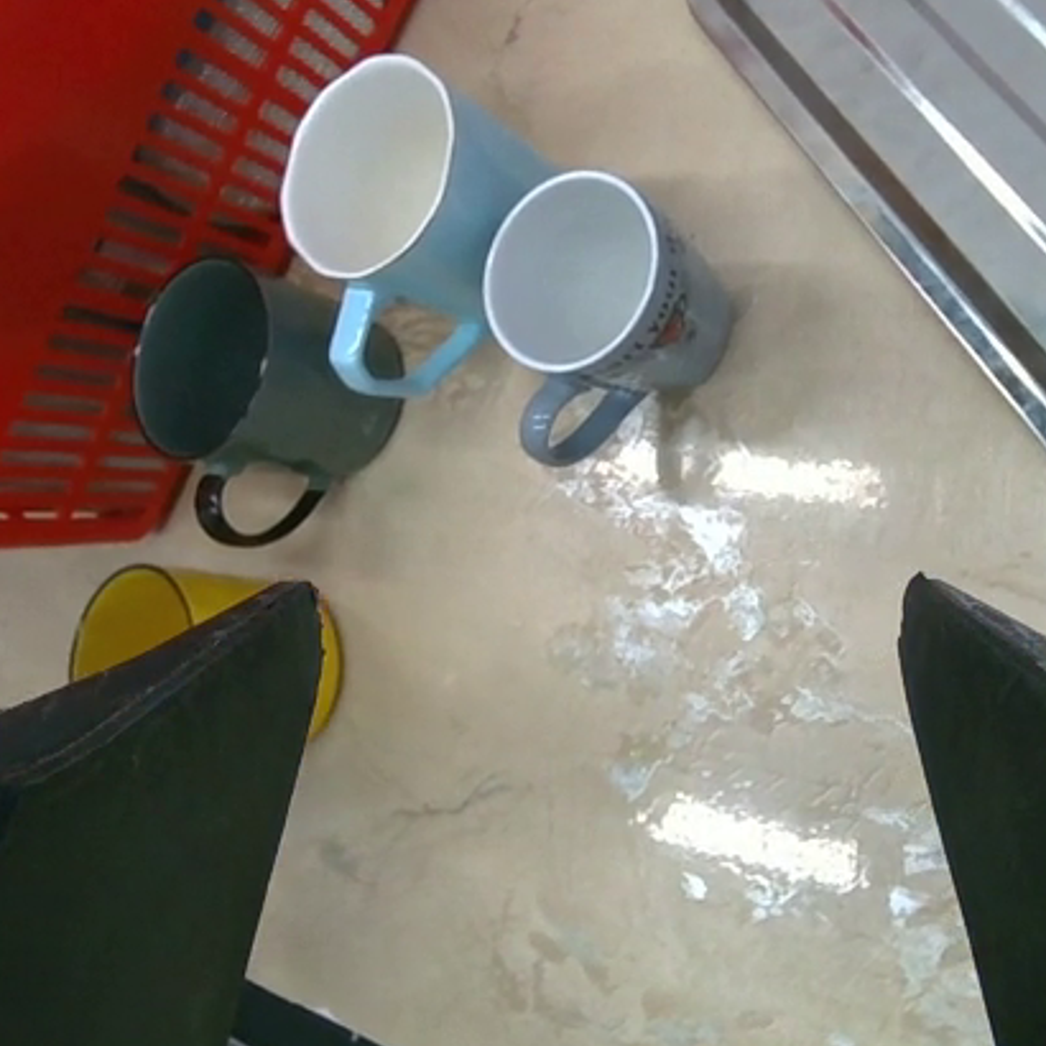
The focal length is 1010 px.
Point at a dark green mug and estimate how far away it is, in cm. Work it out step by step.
Pixel: (284, 409)
Edge pixels: (178, 276), (321, 496)
Span in pixels = √((321 - 178)² + (496 - 276)²) = 262 px
Real span ≈ 11.6 cm
Depth = focal length · real span / span in pixels = 1010 · 11.6 / 262 = 44.7 cm
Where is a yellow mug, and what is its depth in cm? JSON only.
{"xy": [144, 605], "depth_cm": 42.8}
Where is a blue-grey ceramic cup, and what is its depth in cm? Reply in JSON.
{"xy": [404, 179], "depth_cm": 39.8}
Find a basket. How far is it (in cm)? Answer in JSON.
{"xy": [52, 65], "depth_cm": 38.2}
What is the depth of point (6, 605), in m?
0.626
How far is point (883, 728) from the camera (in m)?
0.347
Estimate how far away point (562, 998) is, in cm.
39.5
